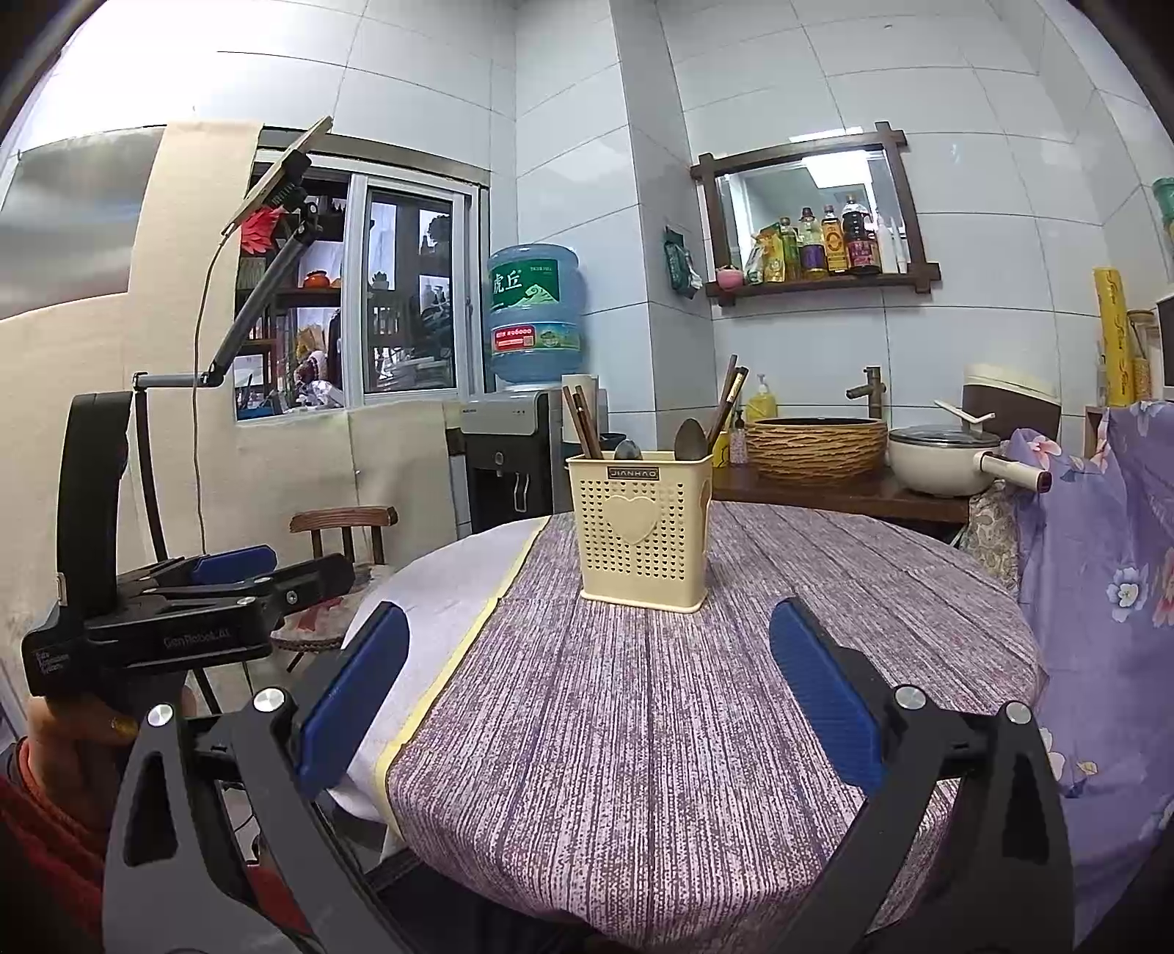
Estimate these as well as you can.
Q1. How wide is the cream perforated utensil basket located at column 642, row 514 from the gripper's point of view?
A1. ~13.5 centimeters.

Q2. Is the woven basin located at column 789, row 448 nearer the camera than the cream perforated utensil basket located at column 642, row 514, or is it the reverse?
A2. The cream perforated utensil basket.

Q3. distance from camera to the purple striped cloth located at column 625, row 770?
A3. ~22.9 centimeters.

